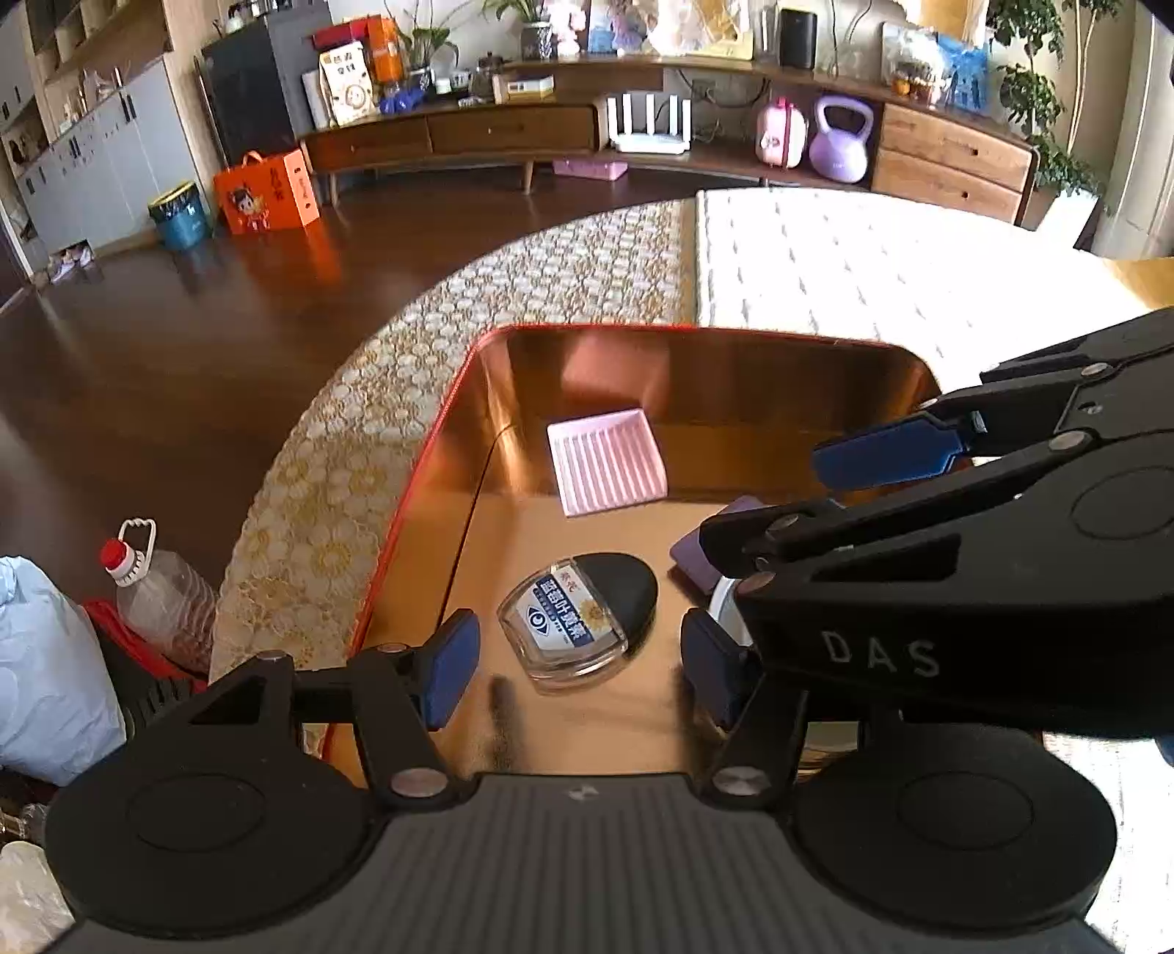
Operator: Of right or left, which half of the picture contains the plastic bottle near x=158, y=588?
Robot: Left.
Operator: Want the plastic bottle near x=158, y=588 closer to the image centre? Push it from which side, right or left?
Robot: Left.
